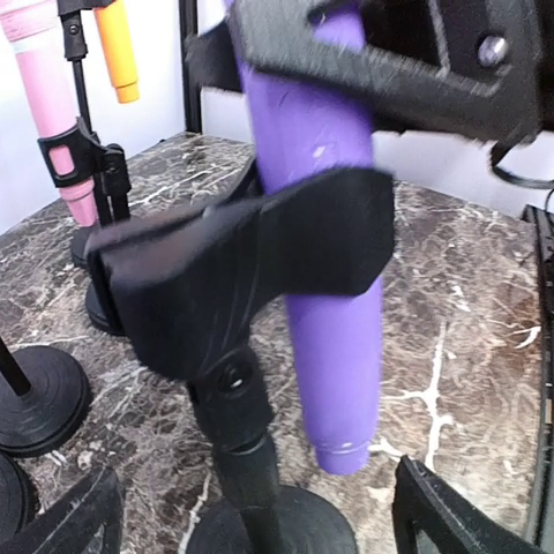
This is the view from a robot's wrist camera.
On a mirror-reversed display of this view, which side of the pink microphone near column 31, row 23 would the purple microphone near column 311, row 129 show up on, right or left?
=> left
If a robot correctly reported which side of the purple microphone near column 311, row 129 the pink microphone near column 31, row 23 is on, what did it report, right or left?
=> left
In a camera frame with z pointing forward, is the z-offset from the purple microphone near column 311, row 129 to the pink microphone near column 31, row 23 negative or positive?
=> positive
